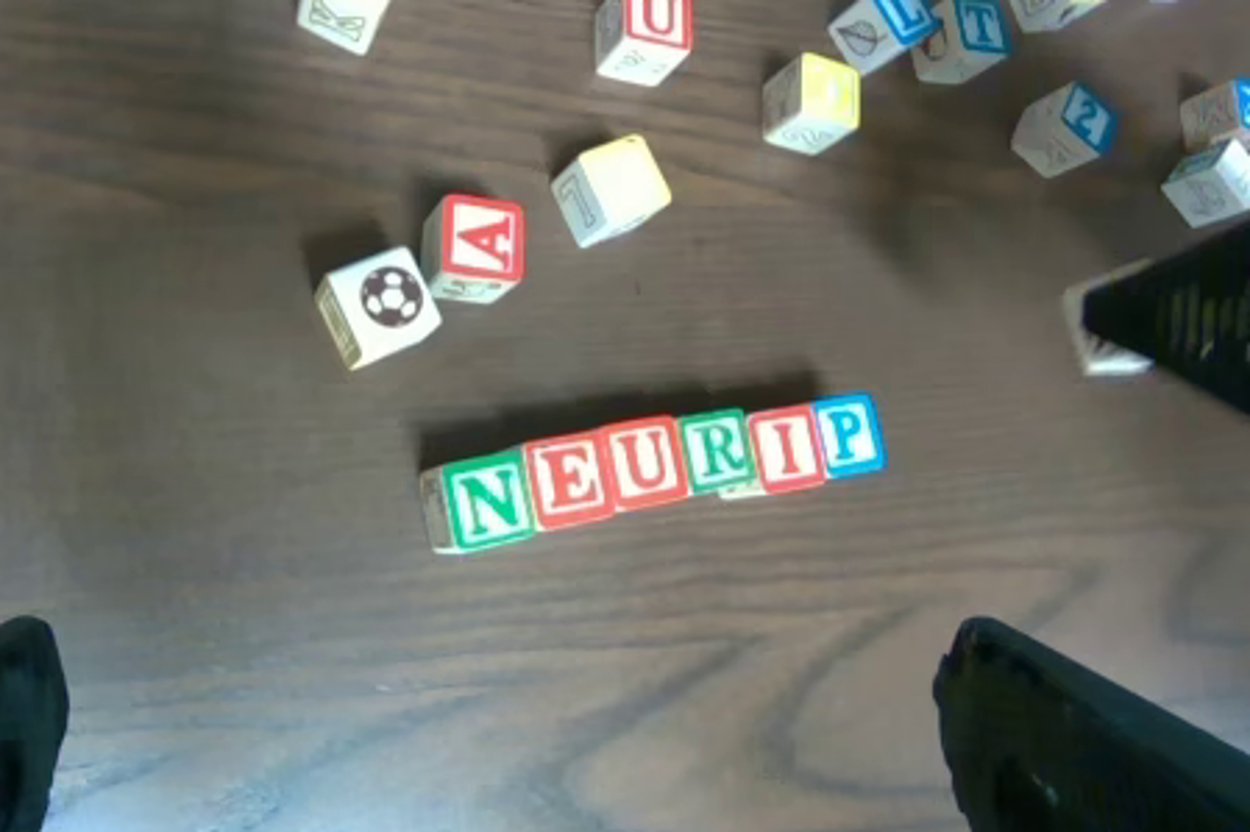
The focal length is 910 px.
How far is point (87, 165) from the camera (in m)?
0.310
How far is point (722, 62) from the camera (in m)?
0.411
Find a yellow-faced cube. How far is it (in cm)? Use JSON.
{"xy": [811, 90], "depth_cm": 38.5}
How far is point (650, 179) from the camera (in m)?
0.347
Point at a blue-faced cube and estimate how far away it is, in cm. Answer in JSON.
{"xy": [967, 45], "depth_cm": 42.3}
